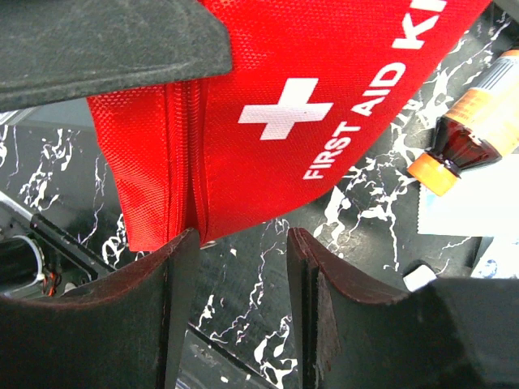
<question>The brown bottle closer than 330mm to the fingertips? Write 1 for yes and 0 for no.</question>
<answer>1</answer>
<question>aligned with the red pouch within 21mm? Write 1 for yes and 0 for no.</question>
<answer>0</answer>
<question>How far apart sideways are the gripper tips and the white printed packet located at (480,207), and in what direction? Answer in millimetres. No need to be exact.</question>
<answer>right: 161</answer>
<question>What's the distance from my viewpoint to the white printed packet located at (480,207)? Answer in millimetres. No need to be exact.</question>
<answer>218</answer>
